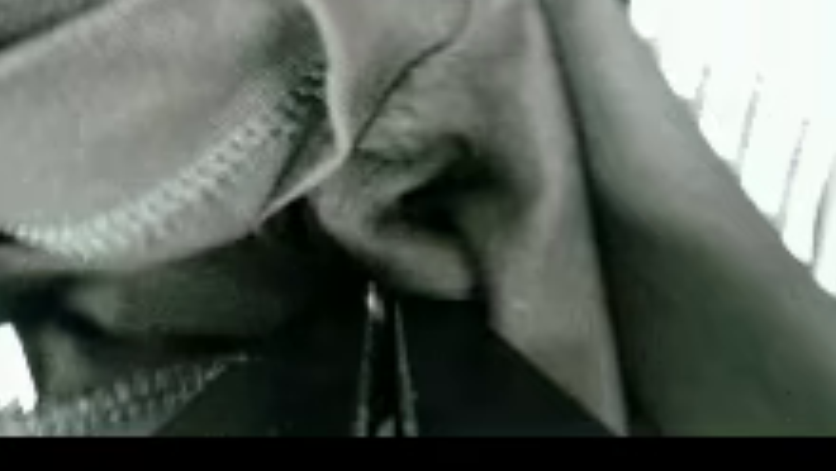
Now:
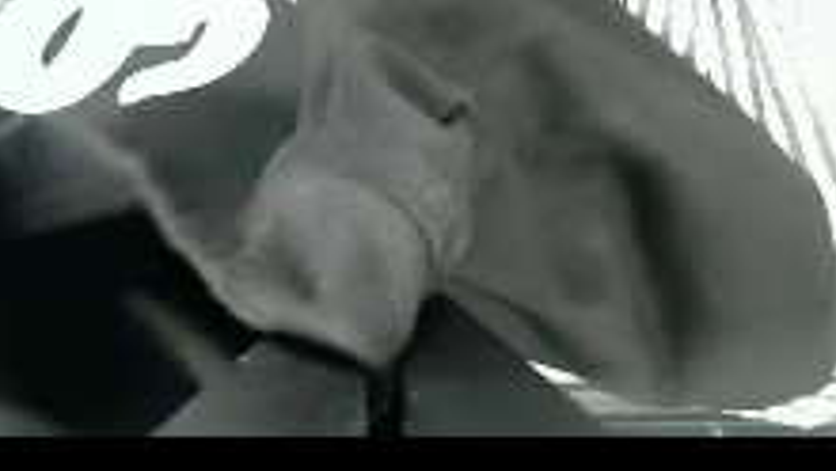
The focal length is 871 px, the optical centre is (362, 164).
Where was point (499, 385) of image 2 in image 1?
on the gripper
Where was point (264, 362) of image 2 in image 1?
on the gripper
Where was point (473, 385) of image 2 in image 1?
on the gripper
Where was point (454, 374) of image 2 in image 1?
on the gripper
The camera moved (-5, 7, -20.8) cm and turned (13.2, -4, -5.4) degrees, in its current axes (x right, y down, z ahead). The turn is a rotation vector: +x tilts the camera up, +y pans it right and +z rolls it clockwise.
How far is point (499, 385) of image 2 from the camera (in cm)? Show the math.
Same point in image 1: it moves with the camera, so can't triangulate
Depth ≈ 13.5 cm
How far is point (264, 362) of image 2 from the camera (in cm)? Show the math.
Same point in image 1: it moves with the camera, so can't triangulate
Depth ≈ 14.0 cm
